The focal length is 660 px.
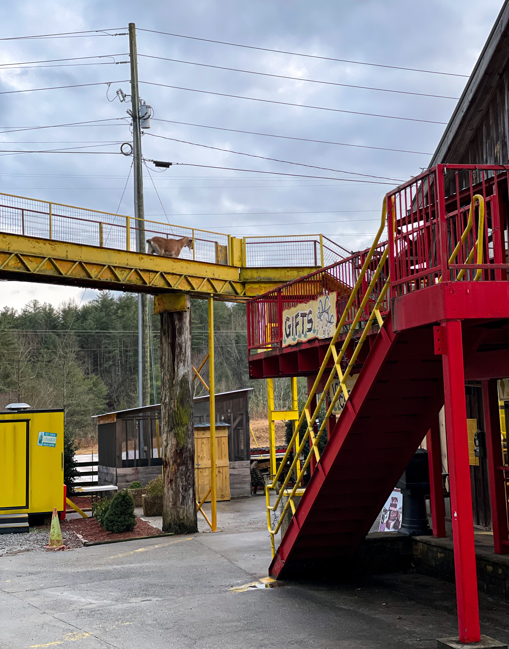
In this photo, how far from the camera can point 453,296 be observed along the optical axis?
231 inches

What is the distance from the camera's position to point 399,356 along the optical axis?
23.5ft

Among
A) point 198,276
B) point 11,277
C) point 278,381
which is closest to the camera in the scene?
point 11,277

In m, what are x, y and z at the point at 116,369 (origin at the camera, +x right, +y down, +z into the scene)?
(-13.58, 4.44, 65.50)

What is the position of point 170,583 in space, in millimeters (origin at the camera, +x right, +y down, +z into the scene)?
(-1245, 3863, 9891)

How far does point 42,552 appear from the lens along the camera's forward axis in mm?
13133

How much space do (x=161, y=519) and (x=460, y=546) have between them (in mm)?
13219

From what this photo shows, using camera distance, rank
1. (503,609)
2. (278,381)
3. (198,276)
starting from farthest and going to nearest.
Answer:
(278,381)
(198,276)
(503,609)

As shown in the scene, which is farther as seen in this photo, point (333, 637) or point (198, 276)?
point (198, 276)

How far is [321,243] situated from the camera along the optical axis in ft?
54.2

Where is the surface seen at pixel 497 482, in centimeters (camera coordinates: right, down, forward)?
(325, 212, 890)

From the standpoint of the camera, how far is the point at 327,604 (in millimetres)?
8414

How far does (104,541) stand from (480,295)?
10.7 meters

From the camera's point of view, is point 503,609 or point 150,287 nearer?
point 503,609

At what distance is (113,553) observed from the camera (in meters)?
12.7

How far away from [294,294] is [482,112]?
4.50 metres

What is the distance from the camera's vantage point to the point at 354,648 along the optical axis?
664 centimetres

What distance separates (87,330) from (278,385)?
62.7ft

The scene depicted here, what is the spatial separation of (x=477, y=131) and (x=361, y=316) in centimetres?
483

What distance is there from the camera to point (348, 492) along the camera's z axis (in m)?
8.98

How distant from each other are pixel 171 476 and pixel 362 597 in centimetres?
683

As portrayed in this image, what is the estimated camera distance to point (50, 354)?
57469 millimetres
